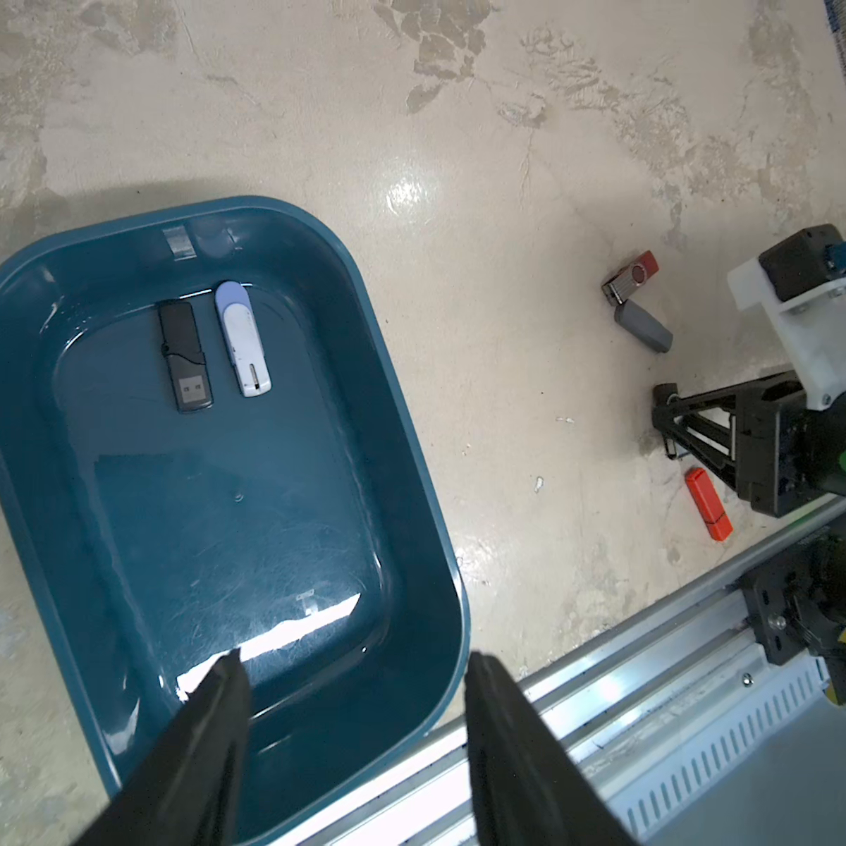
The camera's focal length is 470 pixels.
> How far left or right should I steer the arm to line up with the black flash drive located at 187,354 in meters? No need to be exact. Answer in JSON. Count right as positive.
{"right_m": -0.09}
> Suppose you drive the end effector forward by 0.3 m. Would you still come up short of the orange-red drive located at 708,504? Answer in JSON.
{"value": false}
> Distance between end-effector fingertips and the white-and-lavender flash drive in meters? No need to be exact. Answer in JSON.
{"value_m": 0.19}
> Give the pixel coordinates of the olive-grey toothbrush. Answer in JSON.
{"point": null}
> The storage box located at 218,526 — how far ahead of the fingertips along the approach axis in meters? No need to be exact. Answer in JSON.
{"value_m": 0.14}
